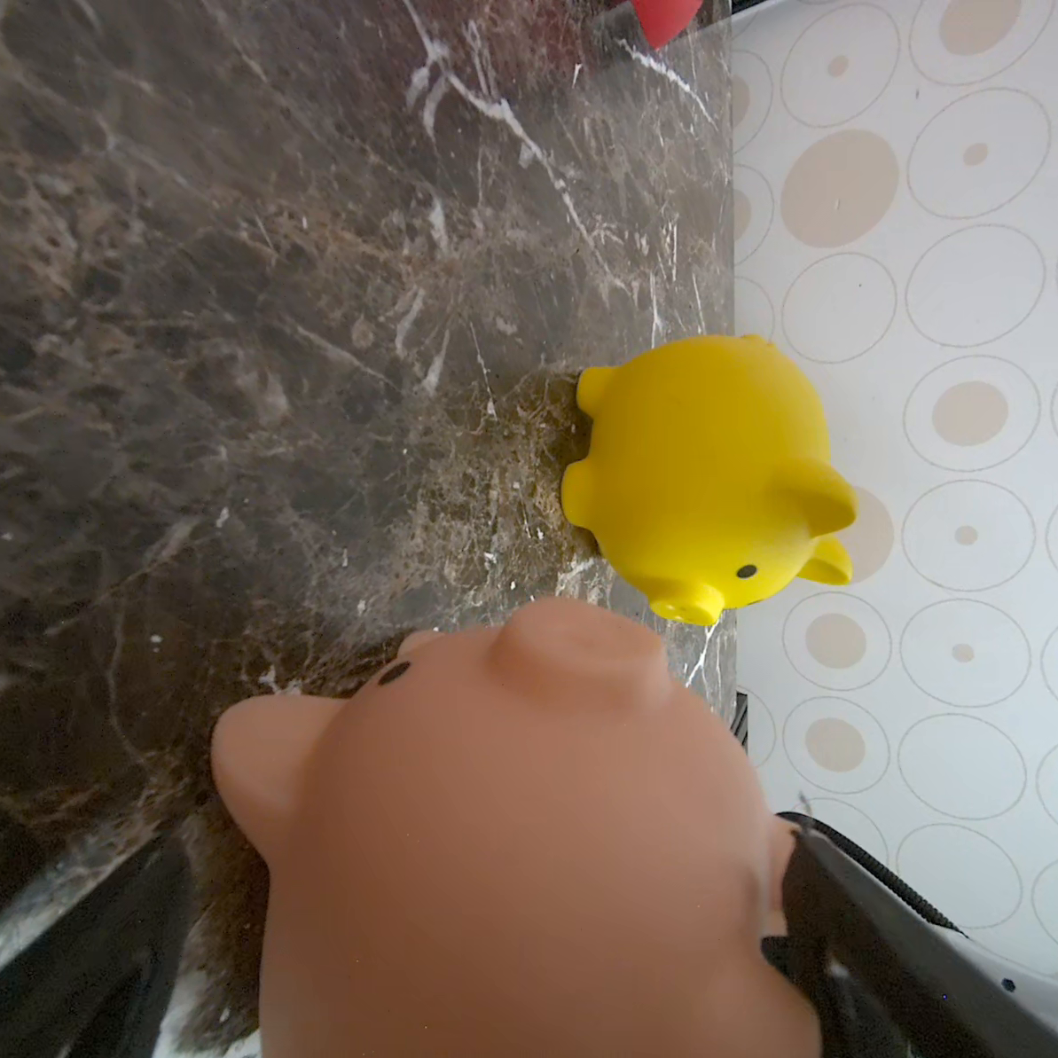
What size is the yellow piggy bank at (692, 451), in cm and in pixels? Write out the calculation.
Real size: about 10.7 cm
Endpoints: (661, 346), (740, 606)
Size in the image = sqrt((740 - 661)^2 + (606 - 346)^2) = 272 px
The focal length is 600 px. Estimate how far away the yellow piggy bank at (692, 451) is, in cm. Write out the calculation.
Distance = focal length * real size / size in the image = 600 * 10.7 / 272 = 23.6 cm
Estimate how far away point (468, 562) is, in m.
0.205
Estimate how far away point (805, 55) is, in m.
0.624
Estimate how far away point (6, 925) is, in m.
0.095
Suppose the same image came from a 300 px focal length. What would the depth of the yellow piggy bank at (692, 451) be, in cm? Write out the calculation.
Distance = focal length * real size / size in the image = 300 * 10.7 / 272 = 11.8 cm
